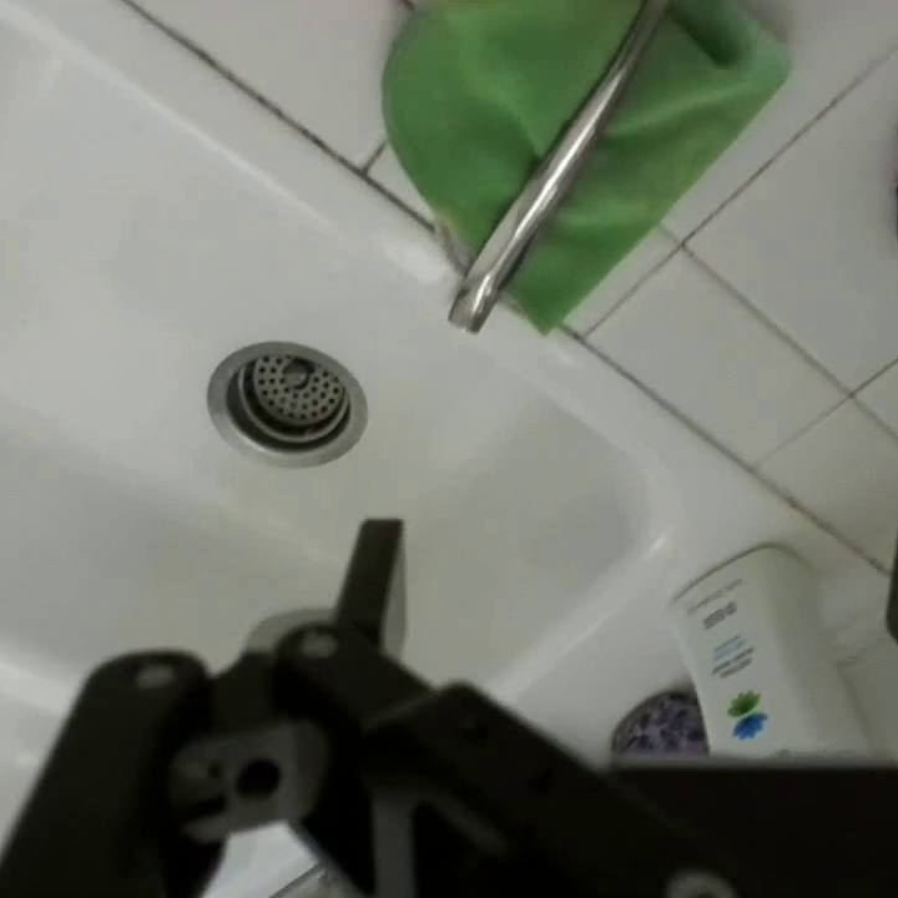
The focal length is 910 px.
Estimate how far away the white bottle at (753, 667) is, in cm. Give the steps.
True span ≈ 6.6 cm
Edge pixels: (696, 687), (830, 642)
Apparent span = √((830 - 696)² + (687 - 642)²) = 141 px
Distance from the camera = focal length × true span / apparent span = 910 × 6.6 / 141 = 42.6 cm
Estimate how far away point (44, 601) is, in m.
0.582
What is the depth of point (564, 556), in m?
0.531
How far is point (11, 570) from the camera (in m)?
0.578
